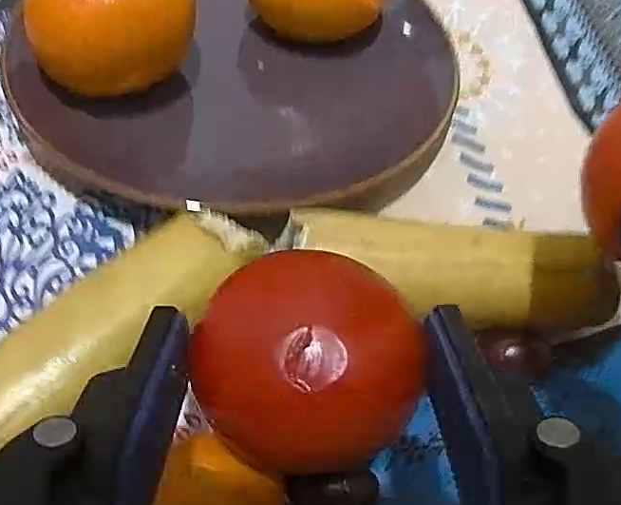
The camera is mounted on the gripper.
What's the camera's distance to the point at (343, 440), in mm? From the lens, the point at (343, 440) is about 106 mm away.
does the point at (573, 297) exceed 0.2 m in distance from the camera no
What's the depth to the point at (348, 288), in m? The camera is separated from the point at (348, 288) by 0.114 m.
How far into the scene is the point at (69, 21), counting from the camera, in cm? Measured from the camera, the point at (69, 21) is 17.6 cm away.
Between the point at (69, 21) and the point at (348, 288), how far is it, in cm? The point at (69, 21) lies at a distance from the point at (348, 288) of about 13.9 cm.
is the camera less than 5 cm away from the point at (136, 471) no
